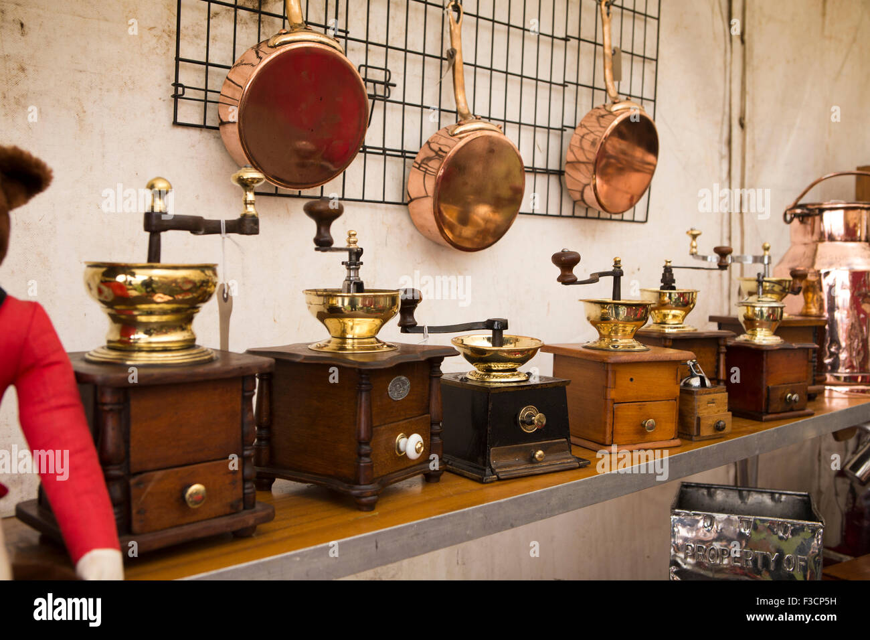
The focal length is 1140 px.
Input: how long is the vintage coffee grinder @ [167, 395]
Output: At its longest, the vintage coffee grinder @ [167, 395] measures roughly 23.4 cm.
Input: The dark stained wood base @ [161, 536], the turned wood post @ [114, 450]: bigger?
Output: Size-wise, of the dark stained wood base @ [161, 536] and the turned wood post @ [114, 450], the bigger one is the dark stained wood base.
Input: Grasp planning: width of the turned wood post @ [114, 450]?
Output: Measured across, the turned wood post @ [114, 450] comes to 1.7 cm.
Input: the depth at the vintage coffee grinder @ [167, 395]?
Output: The camera is separated from the vintage coffee grinder @ [167, 395] by 72.2 cm.
